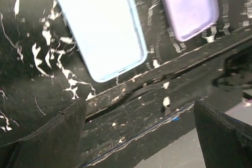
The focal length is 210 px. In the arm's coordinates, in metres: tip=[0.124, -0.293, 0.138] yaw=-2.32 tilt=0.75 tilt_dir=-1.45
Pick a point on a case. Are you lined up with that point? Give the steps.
Case: pixel (90, 15)
Where the gripper would land if it went straight down: (89, 67)
Error right in the picture ≈ 0.004 m
Error up in the picture ≈ 0.059 m
Picture right, in the arm's axes = (cos(yaw), sin(yaw)) = (cos(-2.32), sin(-2.32)) = (-0.681, -0.732)
Picture up, in the arm's axes = (-sin(yaw), cos(yaw)) = (0.732, -0.681)
Move = error right × picture right + error up × picture up = 0.004 × (-0.681, -0.732) + 0.059 × (0.732, -0.681) = (0.040, -0.043) m
New position = tip + move = (0.124, -0.293) + (0.040, -0.043) = (0.164, -0.336) m
Length of the move = √(0.040² + (-0.043)²) = 0.059 m
Lined up (within 0.02 m)? 0.059 ≥ 0.02, so no
